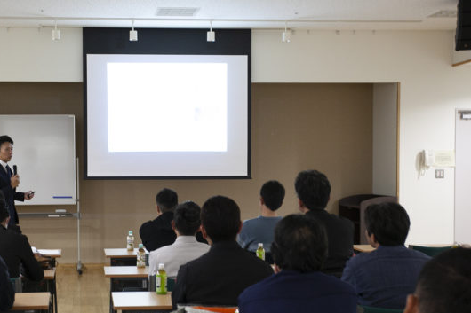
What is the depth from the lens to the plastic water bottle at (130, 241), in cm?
550.0
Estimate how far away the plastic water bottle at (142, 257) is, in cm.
451.2
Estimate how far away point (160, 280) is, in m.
3.516
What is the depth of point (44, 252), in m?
5.219
